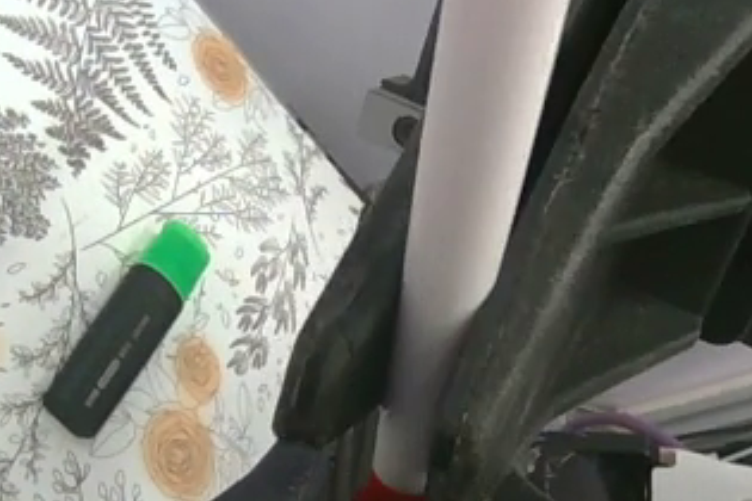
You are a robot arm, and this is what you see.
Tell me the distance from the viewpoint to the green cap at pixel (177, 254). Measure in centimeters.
approximately 38.8 centimeters
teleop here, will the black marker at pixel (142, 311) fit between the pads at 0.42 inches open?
no
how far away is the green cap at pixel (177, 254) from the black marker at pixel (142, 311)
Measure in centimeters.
approximately 3.5 centimeters
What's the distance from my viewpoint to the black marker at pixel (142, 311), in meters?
approximately 0.363 meters
